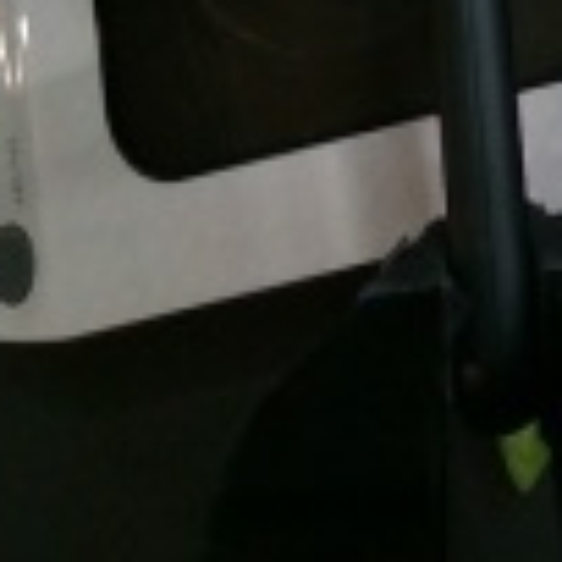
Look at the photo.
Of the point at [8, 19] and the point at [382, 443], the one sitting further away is the point at [8, 19].
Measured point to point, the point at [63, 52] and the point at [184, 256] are 0.04 meters apart.
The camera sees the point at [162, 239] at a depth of 0.19 meters.
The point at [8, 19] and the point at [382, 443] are 0.15 meters apart.
